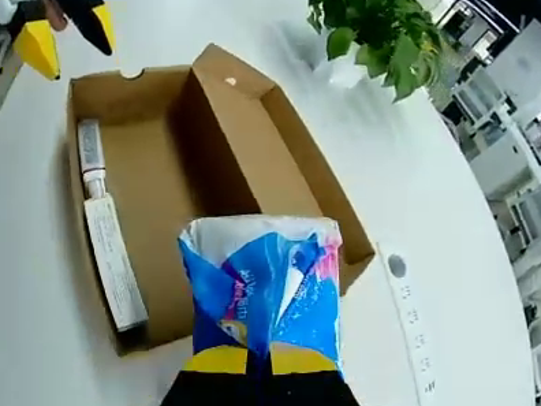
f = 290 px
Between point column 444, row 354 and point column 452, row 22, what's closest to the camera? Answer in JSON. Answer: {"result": "point column 444, row 354"}
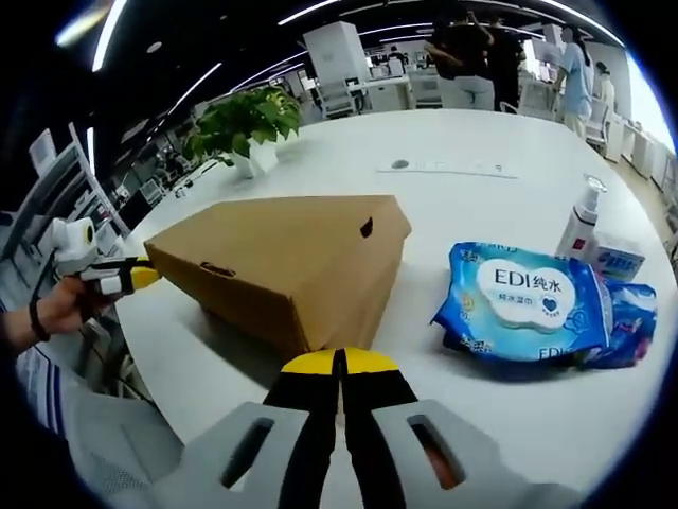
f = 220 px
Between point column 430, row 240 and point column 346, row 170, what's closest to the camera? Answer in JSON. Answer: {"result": "point column 430, row 240"}
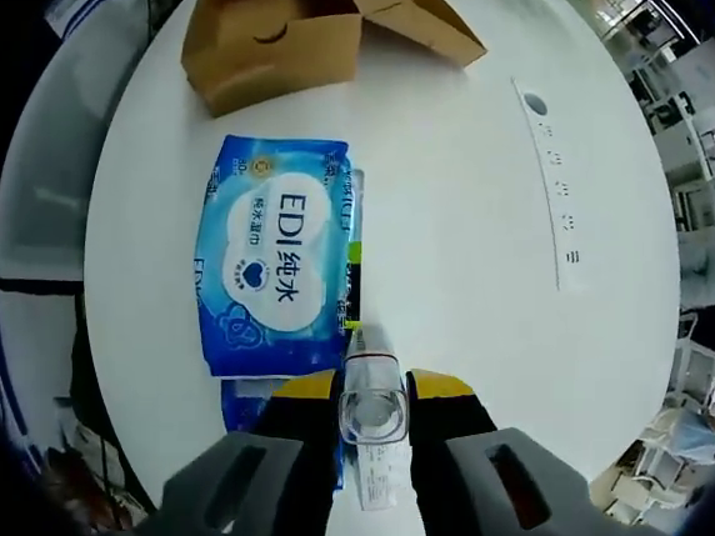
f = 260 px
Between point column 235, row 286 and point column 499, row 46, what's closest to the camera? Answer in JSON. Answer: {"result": "point column 235, row 286"}
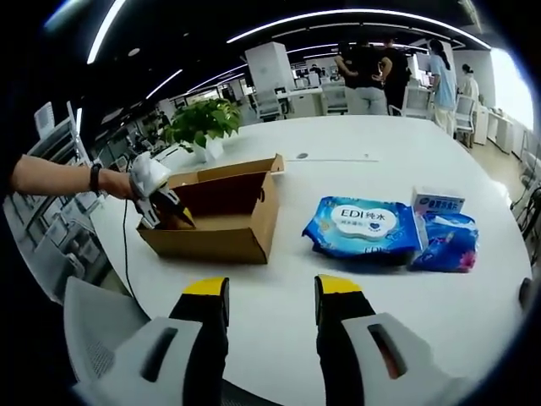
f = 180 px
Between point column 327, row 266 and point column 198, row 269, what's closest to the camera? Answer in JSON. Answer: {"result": "point column 327, row 266"}
